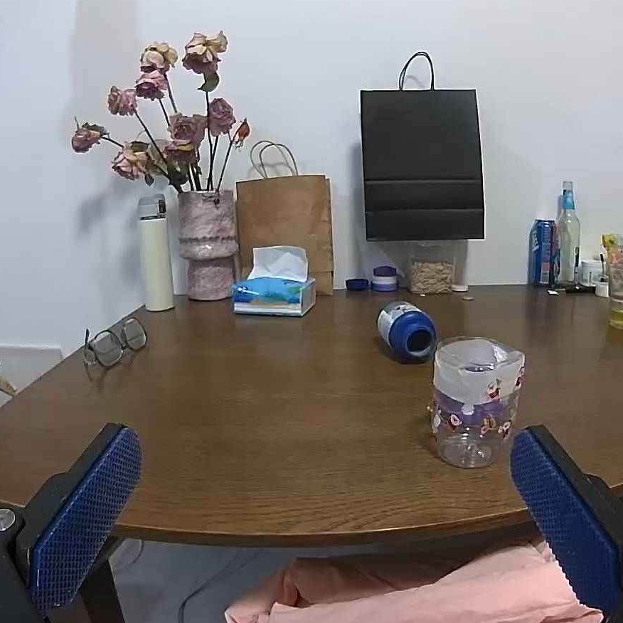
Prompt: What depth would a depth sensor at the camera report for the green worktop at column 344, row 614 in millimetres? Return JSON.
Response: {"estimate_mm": null}

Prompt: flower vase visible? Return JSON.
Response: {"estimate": true}

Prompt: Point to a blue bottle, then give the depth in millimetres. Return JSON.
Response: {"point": [405, 331], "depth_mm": 553}

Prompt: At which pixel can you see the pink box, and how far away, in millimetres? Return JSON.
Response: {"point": null, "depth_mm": null}

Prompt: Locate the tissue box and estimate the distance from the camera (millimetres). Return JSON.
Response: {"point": [273, 289], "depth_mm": 812}

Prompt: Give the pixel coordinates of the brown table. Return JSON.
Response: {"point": [255, 416]}

